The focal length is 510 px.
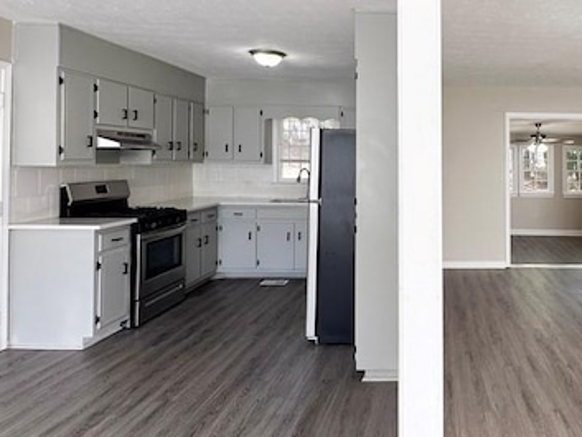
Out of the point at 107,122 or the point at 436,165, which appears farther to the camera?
the point at 107,122

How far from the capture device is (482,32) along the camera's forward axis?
151 inches

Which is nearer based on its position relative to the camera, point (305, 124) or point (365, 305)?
point (365, 305)

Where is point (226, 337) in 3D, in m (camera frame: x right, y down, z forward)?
(-0.50, 0.98, 4.36)

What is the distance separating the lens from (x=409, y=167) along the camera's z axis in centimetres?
153

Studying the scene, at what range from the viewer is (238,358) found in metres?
3.88

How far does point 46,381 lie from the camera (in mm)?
3598

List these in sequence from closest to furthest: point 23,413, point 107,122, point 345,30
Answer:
point 23,413 → point 345,30 → point 107,122

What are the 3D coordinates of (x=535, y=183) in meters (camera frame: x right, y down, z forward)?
(5.44, -0.77, 10.73)

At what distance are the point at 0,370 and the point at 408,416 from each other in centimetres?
326

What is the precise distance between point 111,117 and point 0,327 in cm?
189

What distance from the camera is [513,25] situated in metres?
3.61

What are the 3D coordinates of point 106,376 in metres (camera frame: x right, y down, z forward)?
(-1.20, 1.05, 3.64)

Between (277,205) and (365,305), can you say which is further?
(277,205)

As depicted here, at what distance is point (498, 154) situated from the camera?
6630 mm

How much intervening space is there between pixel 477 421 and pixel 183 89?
4684 mm

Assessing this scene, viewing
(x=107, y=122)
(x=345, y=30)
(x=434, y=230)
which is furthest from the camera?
(x=107, y=122)

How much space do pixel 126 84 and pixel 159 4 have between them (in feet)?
5.25

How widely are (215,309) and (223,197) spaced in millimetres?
2116

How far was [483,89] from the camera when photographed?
6631 millimetres

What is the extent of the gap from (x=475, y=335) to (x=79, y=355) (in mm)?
3074

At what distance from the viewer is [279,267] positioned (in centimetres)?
636

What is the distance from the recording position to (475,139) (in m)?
6.68
